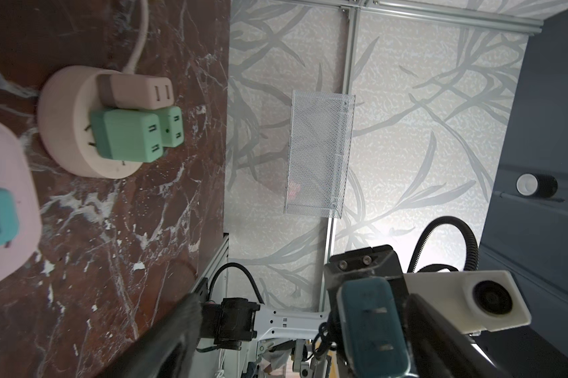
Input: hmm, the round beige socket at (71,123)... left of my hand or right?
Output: left
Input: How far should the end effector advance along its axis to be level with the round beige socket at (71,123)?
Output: 122 mm
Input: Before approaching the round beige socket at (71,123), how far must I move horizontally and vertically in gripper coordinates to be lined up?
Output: left: 185 mm and up: 43 mm
